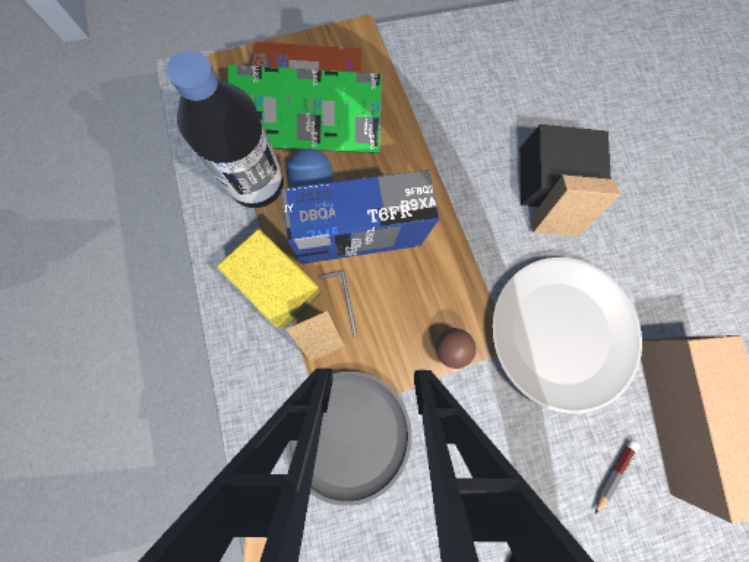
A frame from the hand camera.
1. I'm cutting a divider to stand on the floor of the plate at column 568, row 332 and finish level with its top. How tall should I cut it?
0.011m
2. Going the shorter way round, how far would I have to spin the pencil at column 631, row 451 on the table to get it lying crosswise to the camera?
52 degrees
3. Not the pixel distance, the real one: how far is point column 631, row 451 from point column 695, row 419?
0.070m
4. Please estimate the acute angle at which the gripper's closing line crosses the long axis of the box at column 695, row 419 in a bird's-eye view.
84 degrees
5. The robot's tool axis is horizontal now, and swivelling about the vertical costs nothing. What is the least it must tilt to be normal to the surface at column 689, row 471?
0 degrees
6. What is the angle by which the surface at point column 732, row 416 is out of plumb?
90 degrees
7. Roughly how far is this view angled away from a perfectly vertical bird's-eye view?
11 degrees
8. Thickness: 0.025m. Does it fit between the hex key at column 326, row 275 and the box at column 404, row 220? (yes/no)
No
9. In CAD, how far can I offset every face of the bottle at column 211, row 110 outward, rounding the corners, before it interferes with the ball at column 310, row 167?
0.008m
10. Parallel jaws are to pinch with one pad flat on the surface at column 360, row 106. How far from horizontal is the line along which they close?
72 degrees
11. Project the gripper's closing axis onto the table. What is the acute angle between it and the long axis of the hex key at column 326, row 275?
77 degrees
